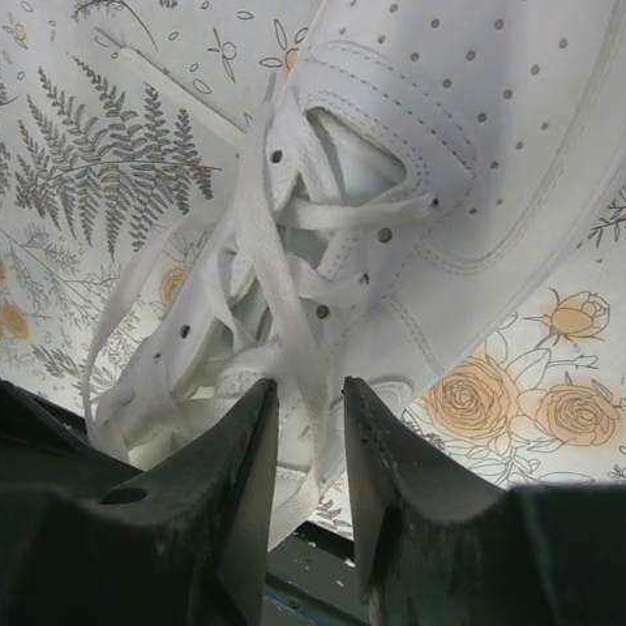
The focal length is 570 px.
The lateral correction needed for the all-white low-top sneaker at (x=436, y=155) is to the right.
